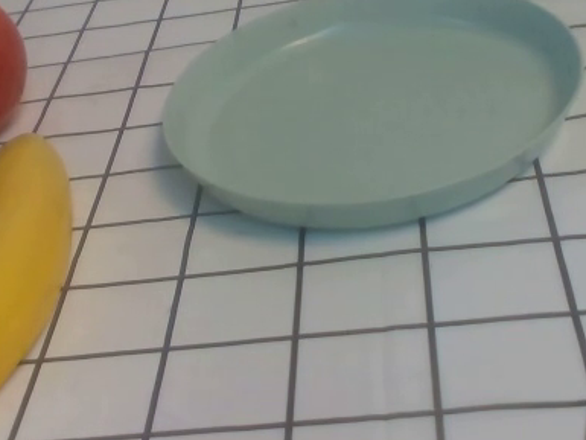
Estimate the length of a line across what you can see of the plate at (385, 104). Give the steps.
True size ≈ 20.6 cm
Edge pixels: (169, 147), (581, 65)
Apparent size = √((581 - 169)² + (147 - 65)²) = 420 px
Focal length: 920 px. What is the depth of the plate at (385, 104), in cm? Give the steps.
Depth = focal length · true size / apparent size = 920 · 20.6 / 420 = 45.1 cm
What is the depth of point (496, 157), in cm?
42.9
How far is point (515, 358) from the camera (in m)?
0.335
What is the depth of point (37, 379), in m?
0.371
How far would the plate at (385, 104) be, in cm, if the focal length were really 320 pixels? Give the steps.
Depth = focal length · true size / apparent size = 320 · 20.6 / 420 = 15.7 cm
